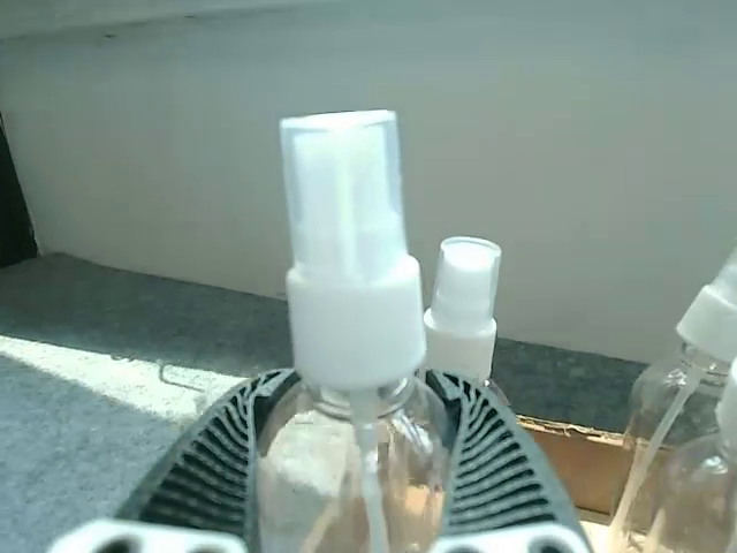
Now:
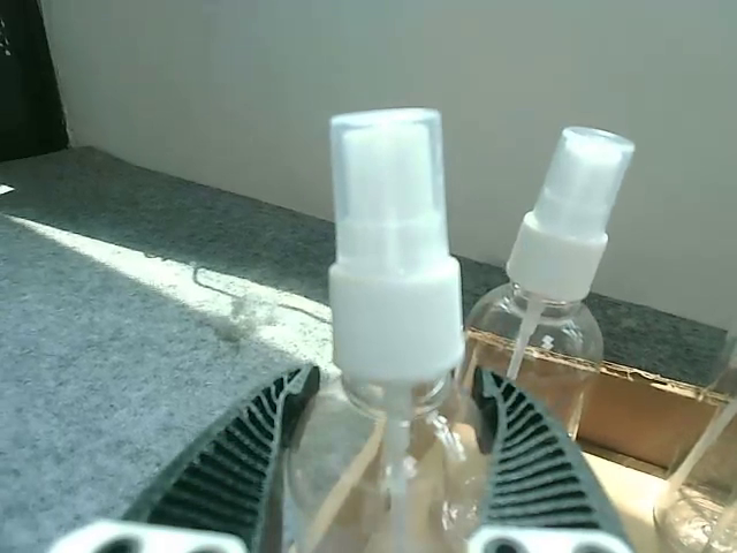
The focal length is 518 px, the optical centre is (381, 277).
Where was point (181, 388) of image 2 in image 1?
hidden
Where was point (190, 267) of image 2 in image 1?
[156, 365]
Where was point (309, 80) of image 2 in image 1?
[258, 174]
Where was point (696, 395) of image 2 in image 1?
[623, 443]
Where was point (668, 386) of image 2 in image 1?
[602, 438]
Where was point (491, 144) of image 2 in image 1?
[430, 218]
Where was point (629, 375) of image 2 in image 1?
[566, 431]
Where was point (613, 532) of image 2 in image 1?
on the gripper
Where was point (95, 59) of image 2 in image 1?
[55, 170]
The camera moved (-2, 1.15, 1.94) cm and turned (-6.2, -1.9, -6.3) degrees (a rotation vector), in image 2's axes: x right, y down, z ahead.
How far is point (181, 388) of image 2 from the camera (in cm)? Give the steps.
In image 1: hidden, so can't triangulate
Estimated depth ~ 25.2 cm
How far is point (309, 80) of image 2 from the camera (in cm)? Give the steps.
In image 1: (258, 174)
Lens distortion: small
Without the rotation = (258, 174) rotated by (6.2, 1.9, 6.3) degrees = (288, 103)
Shift in y = 103 - 80 = 23 px
Pixels from centre = 103 - 277 = -174 px
Depth = (focal length * move down - pixels from centre * move ahead) / shift = (518 * 1.15 - (-174) * 1.94) / 23 = (595.7 - (-337.56)) / 23 = 933.26 / 23 = 40.6 cm
